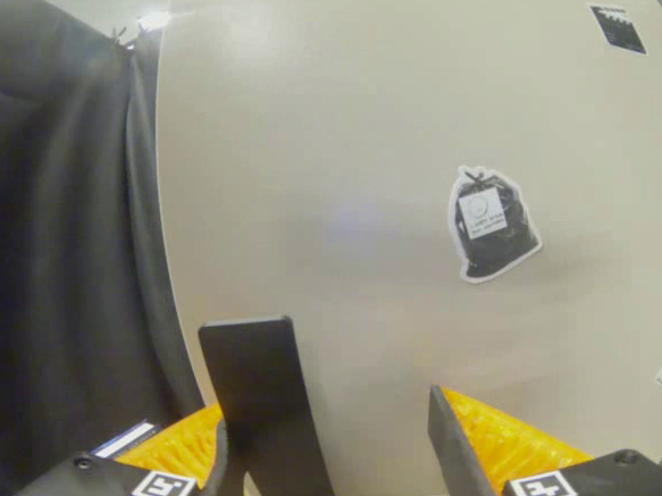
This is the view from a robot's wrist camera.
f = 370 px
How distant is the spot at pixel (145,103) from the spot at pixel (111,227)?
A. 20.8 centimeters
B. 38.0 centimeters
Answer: B.
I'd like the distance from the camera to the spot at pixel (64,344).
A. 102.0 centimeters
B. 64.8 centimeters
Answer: B.
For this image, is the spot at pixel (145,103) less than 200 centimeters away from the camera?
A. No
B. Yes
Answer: B.
